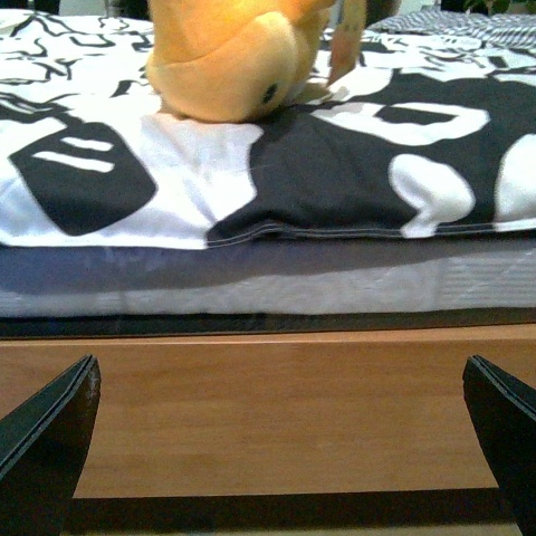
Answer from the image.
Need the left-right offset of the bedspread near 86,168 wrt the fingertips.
Left by 9.6 cm.
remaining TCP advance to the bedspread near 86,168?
About 16.8 cm.
